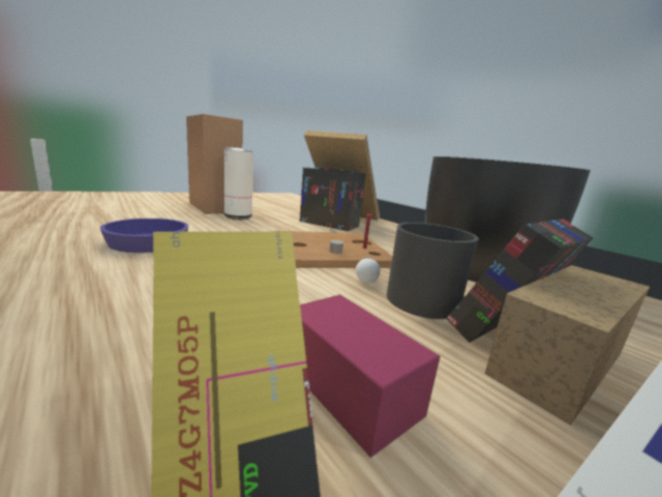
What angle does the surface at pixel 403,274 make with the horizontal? 90°
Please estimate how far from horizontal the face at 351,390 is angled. 90°
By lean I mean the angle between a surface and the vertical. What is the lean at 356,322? 90°
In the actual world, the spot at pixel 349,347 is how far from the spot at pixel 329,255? 25 cm
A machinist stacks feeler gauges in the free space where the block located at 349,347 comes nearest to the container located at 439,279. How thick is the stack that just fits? 9 cm
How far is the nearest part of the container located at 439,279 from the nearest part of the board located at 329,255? 6 cm
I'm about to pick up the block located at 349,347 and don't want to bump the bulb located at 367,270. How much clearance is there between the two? 12 cm
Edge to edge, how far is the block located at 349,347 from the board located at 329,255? 16 cm
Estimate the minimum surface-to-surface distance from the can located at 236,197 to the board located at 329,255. 12 cm
